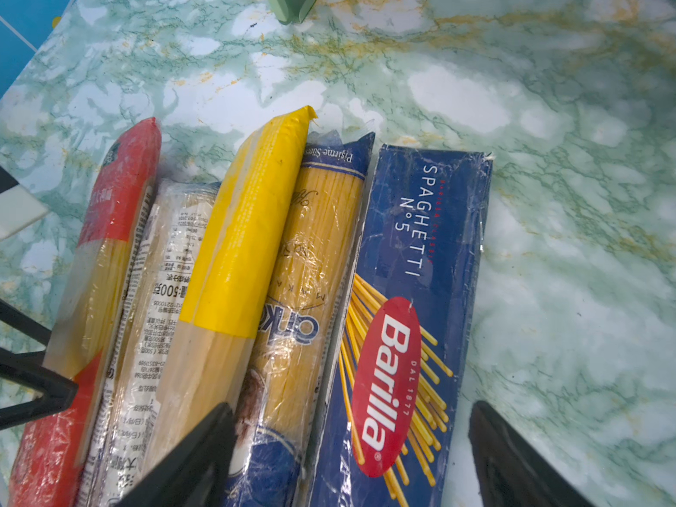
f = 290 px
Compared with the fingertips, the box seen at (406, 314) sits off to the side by 1.3 inches right.
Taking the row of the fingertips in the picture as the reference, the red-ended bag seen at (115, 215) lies above it.
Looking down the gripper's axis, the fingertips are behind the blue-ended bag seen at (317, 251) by 4.3 inches.
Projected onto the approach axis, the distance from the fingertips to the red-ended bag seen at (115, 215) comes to 6.0 inches.
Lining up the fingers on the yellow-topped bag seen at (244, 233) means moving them 2.5 inches left and 0.7 inches up.
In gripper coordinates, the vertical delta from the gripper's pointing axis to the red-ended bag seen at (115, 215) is 0.4 inches up.
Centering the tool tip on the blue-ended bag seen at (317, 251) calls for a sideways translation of 0.8 inches left.
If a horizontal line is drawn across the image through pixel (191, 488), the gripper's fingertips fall above it.
